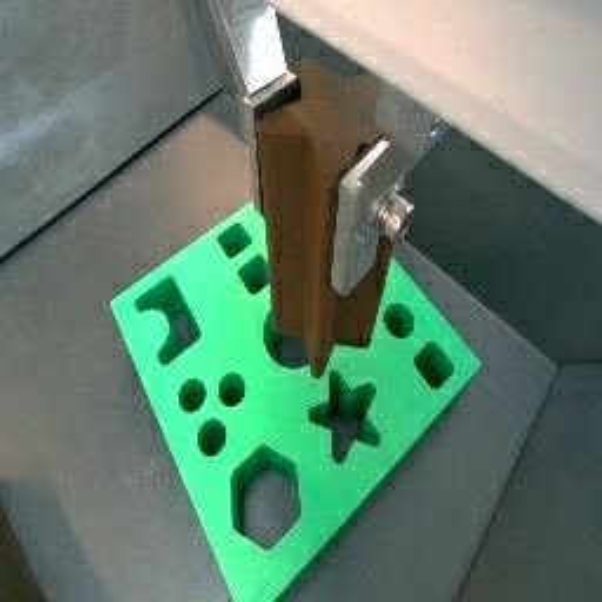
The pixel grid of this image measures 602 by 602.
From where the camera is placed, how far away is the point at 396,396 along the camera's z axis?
0.949 feet

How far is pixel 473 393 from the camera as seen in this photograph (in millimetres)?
342

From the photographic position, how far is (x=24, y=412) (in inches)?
13.35

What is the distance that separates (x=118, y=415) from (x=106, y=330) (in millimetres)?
74

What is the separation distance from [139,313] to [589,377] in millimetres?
399

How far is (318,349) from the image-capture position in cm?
17.3

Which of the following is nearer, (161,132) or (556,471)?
(556,471)

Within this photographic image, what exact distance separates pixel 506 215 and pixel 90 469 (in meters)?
0.402

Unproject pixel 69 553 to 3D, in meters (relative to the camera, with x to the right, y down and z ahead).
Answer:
(-0.180, 0.152, 0.290)

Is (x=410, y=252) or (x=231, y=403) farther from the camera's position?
(x=410, y=252)

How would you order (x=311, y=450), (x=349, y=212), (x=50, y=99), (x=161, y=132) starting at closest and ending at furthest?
(x=349, y=212)
(x=311, y=450)
(x=50, y=99)
(x=161, y=132)

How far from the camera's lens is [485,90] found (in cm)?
6.5

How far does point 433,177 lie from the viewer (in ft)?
1.177

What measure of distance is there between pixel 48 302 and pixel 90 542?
20.0 centimetres

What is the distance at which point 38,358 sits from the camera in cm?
36.2

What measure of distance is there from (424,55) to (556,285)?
322 millimetres

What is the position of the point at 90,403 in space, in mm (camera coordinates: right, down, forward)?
(-191, 72, 342)

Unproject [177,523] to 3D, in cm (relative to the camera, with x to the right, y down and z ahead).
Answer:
(-9.6, 13.7, 29.9)

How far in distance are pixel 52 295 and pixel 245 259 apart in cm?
22.1

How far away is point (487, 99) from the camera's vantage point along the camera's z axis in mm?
65

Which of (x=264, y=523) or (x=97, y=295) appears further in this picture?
(x=97, y=295)

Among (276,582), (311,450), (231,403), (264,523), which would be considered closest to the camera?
(276,582)

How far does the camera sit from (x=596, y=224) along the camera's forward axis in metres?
0.275
